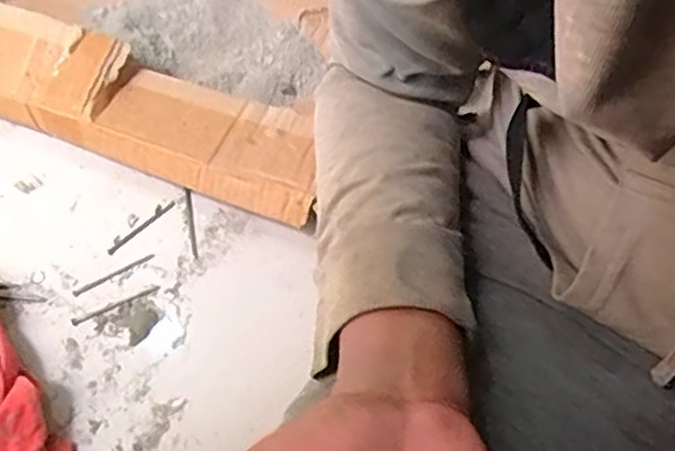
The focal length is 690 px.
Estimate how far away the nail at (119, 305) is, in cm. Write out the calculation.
Edges: (71, 324), (159, 287)
Actual size ≈ 7.9 cm
Size in pixels = √((159 − 71)² + (324 − 287)²) = 95 px
Distance = focal length × actual size / size in pixels = 690 × 7.9 / 95 = 57.4 cm
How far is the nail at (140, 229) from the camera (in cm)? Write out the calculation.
Edges: (107, 252), (174, 200)
Actual size ≈ 7.7 cm
Size in pixels = √((174 − 107)² + (252 − 200)²) = 85 px
Distance = focal length × actual size / size in pixels = 690 × 7.7 / 85 = 62.5 cm
